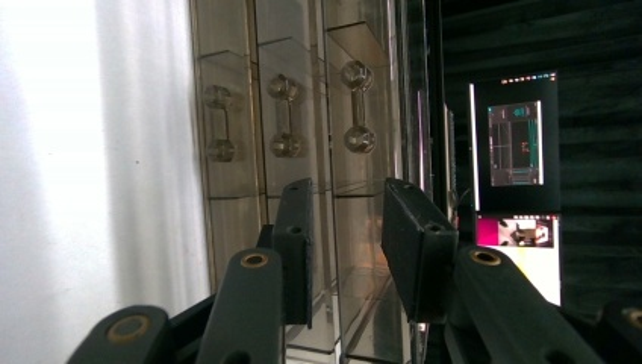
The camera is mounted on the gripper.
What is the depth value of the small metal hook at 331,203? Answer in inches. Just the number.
not in the image

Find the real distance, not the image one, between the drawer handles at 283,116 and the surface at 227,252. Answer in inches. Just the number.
3.0

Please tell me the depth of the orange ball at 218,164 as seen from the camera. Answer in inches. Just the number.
not in the image

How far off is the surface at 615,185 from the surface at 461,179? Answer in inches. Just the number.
28.8

